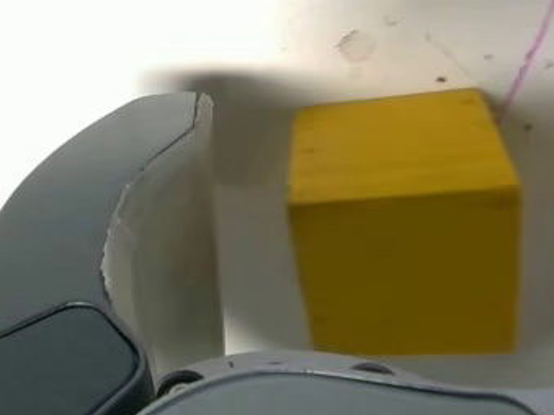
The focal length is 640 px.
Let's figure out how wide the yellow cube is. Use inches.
Edge to edge, the yellow cube spans 1.6 inches.

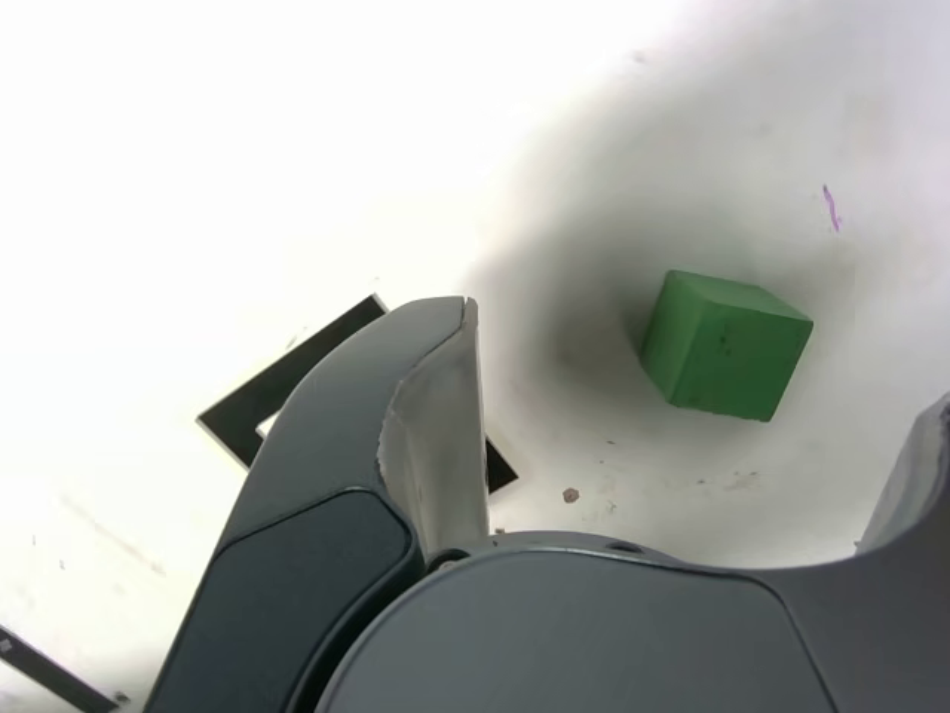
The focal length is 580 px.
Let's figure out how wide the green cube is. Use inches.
Edge to edge, the green cube spans 2.1 inches.

